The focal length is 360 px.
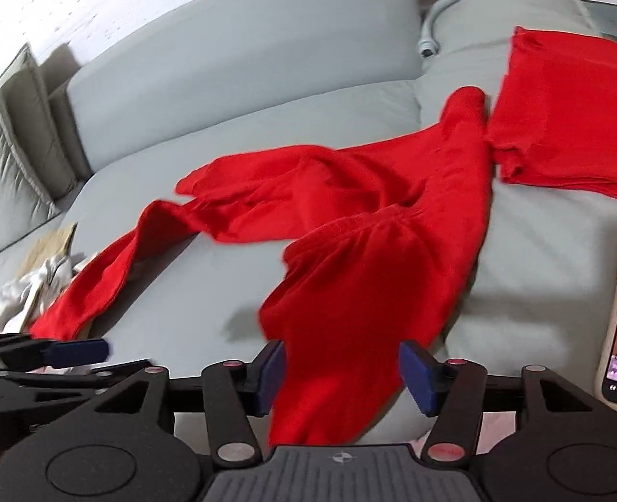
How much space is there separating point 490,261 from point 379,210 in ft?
0.39

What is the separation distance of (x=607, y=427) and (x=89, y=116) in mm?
1066

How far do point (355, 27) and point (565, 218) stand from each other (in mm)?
497

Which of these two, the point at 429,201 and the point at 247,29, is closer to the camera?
the point at 429,201

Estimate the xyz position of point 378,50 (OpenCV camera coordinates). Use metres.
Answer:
(0.118, -0.361, 0.564)

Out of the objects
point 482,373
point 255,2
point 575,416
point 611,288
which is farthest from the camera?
point 255,2

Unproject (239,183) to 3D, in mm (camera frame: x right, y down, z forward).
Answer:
(-95, -91, 479)

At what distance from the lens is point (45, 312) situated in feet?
1.35

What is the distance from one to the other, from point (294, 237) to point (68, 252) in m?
0.53

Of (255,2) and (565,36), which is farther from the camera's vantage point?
(255,2)

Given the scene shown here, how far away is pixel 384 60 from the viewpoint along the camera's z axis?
572 mm

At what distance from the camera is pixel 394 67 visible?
57.4cm

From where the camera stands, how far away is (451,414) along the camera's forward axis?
6.7cm

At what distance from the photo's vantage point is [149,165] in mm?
697

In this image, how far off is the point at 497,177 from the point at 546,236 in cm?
8.4

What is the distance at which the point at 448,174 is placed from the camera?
1.128 ft

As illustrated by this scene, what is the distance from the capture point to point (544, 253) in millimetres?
257

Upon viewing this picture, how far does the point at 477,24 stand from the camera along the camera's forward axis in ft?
1.41

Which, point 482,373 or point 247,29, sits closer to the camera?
point 482,373

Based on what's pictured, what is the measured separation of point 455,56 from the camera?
443 mm

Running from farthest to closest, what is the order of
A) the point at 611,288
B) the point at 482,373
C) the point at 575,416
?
1. the point at 611,288
2. the point at 482,373
3. the point at 575,416

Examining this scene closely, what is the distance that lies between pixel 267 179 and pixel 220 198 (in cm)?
6.7

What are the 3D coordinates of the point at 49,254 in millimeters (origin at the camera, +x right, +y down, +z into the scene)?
(-578, 6, 641)
